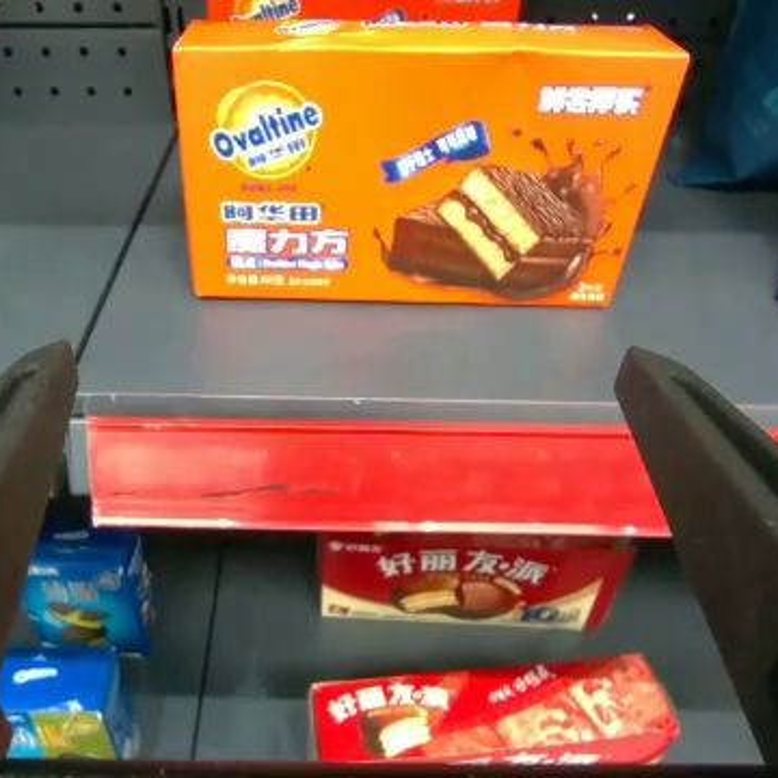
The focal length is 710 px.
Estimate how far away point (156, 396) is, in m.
0.256
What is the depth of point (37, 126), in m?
0.478
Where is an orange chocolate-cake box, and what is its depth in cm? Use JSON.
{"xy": [424, 163], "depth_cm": 27.2}
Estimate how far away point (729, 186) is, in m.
0.398
